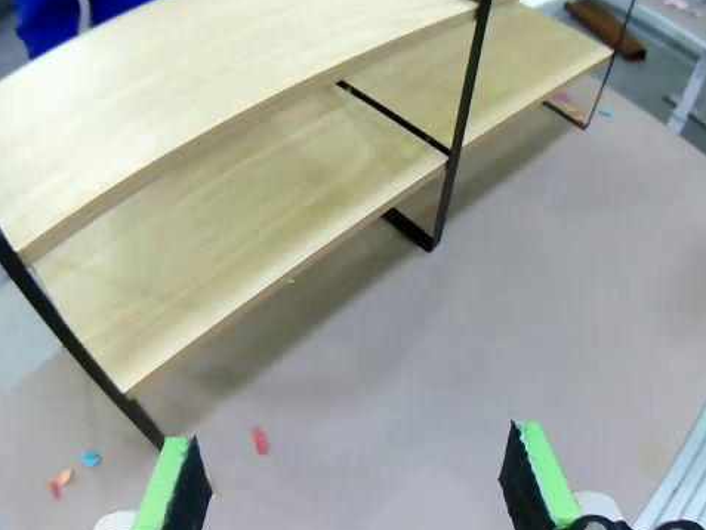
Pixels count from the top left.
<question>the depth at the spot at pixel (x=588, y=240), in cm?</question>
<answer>70.6 cm</answer>
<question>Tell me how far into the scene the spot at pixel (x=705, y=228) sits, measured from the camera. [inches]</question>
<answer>29.0 in</answer>
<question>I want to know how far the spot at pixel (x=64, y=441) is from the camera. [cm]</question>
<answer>51.8 cm</answer>
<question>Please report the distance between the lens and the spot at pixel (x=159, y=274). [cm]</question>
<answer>46.2 cm</answer>
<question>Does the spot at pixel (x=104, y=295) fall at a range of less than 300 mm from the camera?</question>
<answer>no</answer>
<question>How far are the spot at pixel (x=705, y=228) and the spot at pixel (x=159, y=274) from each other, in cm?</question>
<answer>79.2 cm</answer>
